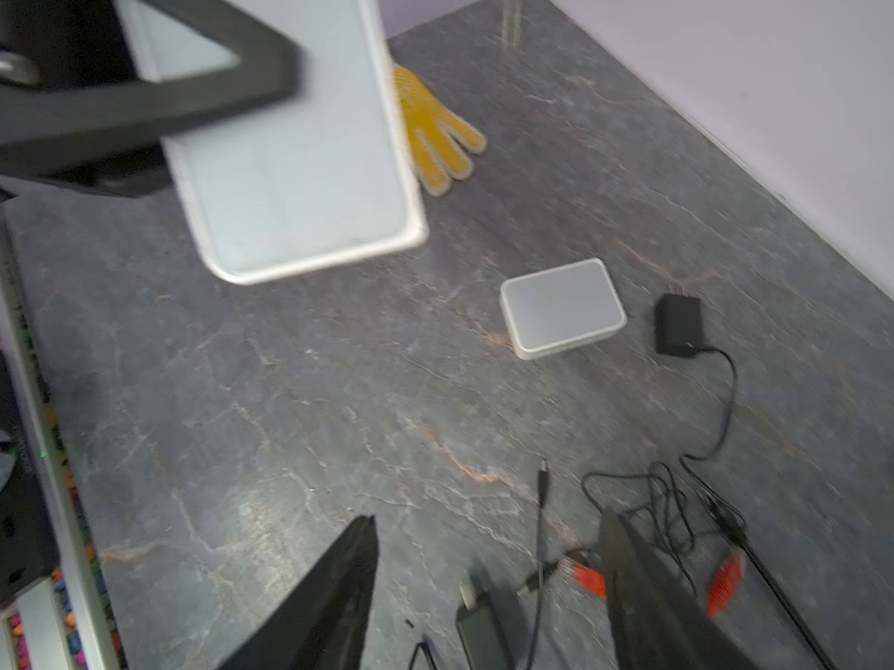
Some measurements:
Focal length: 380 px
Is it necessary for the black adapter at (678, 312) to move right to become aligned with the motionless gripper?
No.
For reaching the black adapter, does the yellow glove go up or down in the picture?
Down.
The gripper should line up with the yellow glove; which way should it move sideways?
Left.
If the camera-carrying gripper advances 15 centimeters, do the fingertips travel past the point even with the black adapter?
No.
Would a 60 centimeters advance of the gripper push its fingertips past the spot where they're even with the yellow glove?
Yes.
